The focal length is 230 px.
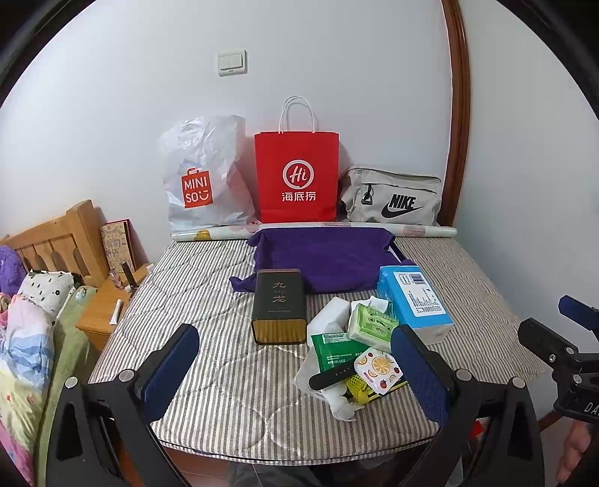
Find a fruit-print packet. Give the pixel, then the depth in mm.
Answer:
(378, 368), 271 mm

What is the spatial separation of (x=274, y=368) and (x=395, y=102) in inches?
32.67

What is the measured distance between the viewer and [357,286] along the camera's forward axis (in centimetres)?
44.1

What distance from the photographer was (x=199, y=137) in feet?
1.638

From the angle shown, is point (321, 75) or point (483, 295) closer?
point (483, 295)

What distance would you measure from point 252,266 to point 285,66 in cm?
60.7

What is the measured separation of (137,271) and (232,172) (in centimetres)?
60.8

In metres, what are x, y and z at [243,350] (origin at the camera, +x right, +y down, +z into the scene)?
(-0.081, 0.141, 0.334)

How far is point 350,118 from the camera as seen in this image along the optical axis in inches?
24.48

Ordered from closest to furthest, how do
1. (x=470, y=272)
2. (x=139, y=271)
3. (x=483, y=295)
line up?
1. (x=483, y=295)
2. (x=470, y=272)
3. (x=139, y=271)

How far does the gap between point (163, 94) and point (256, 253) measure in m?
0.623

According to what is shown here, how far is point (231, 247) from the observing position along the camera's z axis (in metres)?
0.590

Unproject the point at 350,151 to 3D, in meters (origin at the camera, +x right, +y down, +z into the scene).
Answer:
(0.179, -0.357, 0.685)

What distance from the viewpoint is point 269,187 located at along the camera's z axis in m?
0.623

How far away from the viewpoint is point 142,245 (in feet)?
2.618

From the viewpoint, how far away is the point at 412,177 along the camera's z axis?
62.5 centimetres

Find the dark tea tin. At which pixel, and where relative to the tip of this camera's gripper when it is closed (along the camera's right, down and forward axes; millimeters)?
(279, 305), offset (-24, 32, 201)

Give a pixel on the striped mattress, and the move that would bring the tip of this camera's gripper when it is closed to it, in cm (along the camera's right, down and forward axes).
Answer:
(195,284), offset (-21.9, 1.8, 33.7)

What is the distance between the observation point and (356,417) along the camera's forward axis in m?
0.243

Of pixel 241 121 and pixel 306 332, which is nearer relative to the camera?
pixel 306 332
